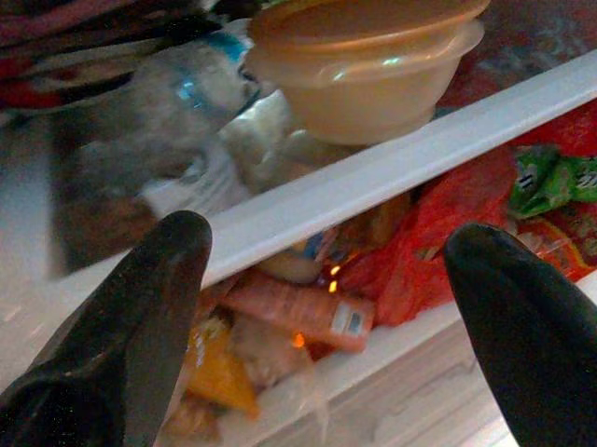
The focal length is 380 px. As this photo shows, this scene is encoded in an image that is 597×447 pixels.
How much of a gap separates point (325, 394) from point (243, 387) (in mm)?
78

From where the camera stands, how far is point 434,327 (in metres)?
0.38

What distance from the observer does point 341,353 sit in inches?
14.63

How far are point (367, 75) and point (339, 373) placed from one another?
0.29 metres

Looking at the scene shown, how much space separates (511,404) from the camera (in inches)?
2.98

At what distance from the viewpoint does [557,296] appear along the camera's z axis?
0.214 feet

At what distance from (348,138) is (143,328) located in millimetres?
173

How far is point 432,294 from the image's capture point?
36.7cm

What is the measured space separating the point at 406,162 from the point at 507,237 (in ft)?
0.41

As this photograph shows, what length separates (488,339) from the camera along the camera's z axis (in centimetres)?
8.3

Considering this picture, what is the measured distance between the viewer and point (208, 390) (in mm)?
329

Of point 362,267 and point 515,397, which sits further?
point 362,267

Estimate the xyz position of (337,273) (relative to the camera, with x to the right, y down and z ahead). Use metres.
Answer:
(0.035, 0.052, 0.386)

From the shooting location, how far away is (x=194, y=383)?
1.050ft

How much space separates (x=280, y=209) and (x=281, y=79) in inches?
2.58

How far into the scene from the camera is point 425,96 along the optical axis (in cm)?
20.3

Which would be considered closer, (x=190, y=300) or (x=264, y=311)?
(x=190, y=300)

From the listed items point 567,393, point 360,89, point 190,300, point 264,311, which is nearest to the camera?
point 567,393

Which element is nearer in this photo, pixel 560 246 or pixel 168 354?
pixel 168 354

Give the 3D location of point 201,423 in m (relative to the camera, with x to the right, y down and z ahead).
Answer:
(-0.089, 0.179, 0.334)

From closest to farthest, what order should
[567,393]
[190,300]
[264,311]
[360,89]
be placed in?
[567,393], [190,300], [360,89], [264,311]

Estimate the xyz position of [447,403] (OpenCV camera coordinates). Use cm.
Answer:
(21.9, 27.6, 56.9)
